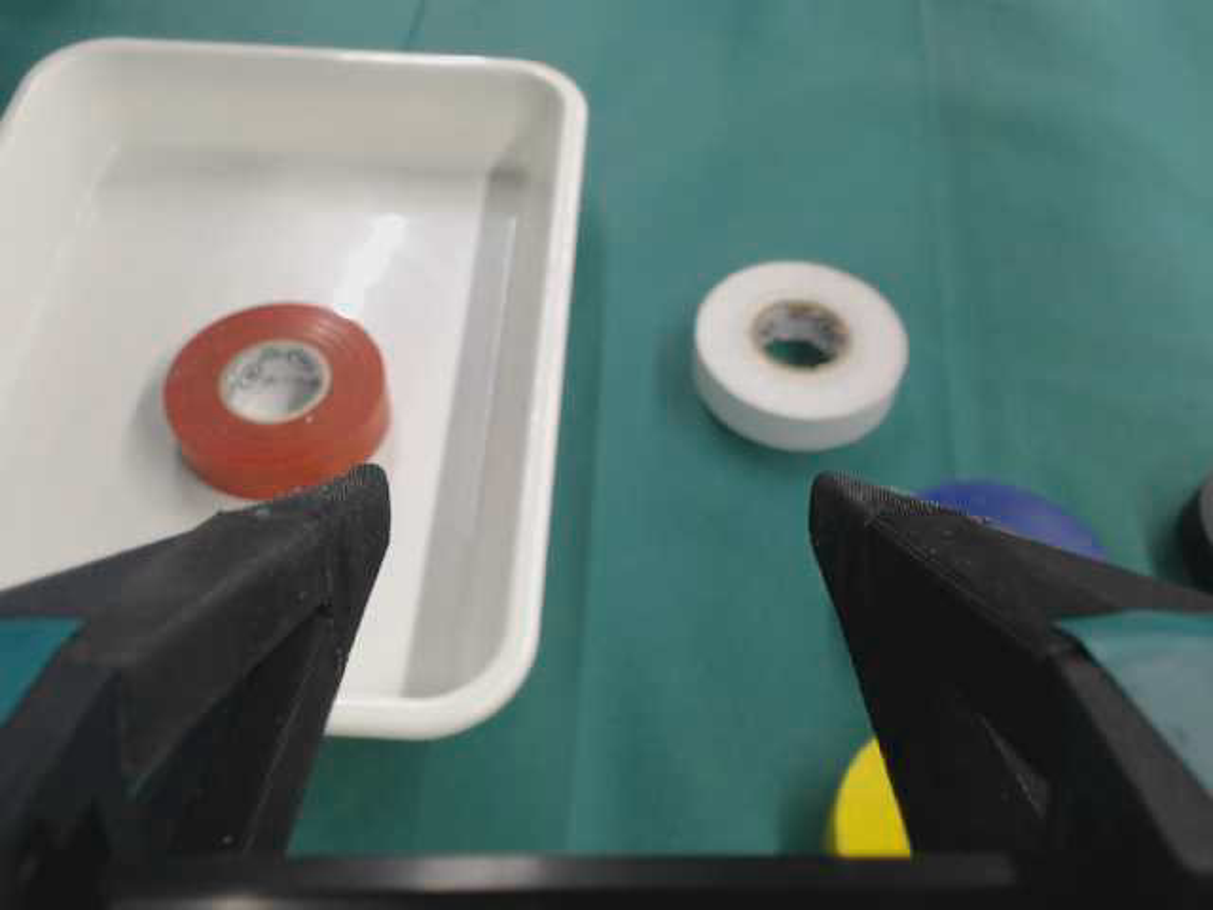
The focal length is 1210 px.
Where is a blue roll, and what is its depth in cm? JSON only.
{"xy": [1009, 507], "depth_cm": 38.9}
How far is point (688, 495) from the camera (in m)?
0.411
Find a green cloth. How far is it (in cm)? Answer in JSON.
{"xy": [992, 160], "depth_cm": 52.5}
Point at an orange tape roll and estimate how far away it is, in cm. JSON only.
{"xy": [275, 393], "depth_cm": 42.9}
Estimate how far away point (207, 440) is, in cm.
39.2
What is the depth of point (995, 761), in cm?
13.0
